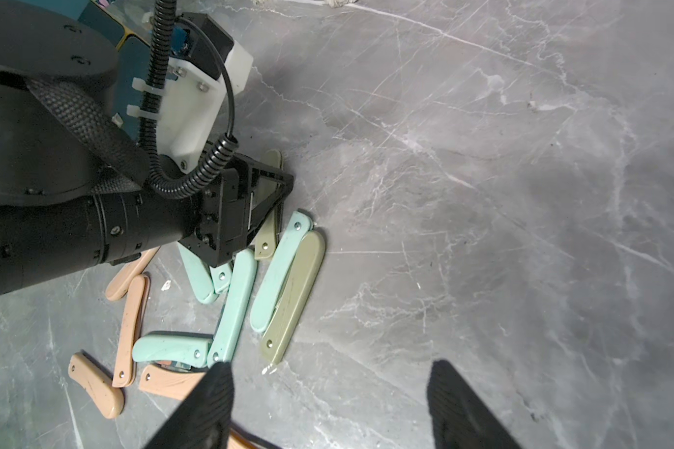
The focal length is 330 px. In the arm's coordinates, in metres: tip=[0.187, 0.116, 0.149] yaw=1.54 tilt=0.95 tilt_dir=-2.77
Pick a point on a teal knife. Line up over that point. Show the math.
Teal knife: at (301, 224)
Where the gripper would land: (428, 355)
Gap right in the picture ≈ -0.093 m
Gap up in the picture ≈ 0.091 m
Picture right, in the arm's axes = (cos(yaw), sin(yaw)) = (cos(1.54), sin(1.54)) = (0.031, 1.000)
Picture up, in the arm's axes = (-sin(yaw), cos(yaw)) = (-1.000, 0.031)
Move = gap right · picture right + gap up · picture up = -0.093 · (0.031, 1.000) + 0.091 · (-1.000, 0.031) = (-0.094, -0.090) m
Target = tip + move = (0.187, 0.116) + (-0.094, -0.090) = (0.093, 0.026) m
Distance to move = √((-0.094)² + (-0.090)²) = 0.130 m
Lined up before the move (within 0.02 m)? 0.130 ≥ 0.02, so no
